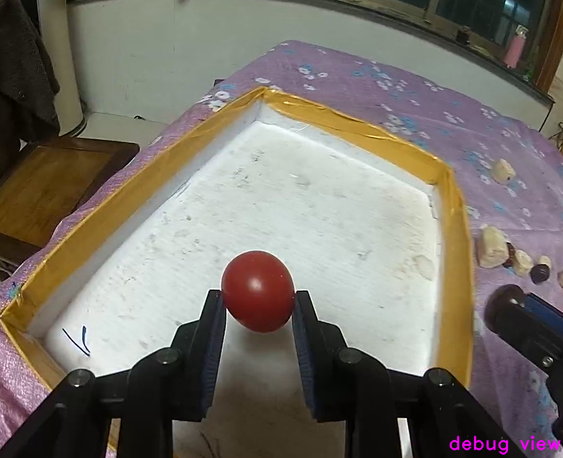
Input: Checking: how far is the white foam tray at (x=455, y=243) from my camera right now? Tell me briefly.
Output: 21.5 cm from the camera.
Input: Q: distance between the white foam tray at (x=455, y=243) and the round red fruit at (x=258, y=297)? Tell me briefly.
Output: Looks like 18.6 cm.
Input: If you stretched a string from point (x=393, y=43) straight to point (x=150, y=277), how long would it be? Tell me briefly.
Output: Straight line: 132.8 cm.
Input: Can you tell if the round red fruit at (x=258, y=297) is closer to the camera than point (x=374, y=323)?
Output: yes
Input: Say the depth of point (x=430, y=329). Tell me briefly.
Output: 18.5 cm from the camera.
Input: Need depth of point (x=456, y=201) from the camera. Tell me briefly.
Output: 23.6 cm, roughly.
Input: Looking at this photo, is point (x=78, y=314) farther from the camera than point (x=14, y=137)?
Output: no
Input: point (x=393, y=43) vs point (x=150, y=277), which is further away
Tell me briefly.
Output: I'd go with point (x=393, y=43).
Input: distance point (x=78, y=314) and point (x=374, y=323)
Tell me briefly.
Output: Roughly 18.1 cm.
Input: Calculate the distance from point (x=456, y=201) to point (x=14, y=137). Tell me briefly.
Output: About 99.2 cm apart.
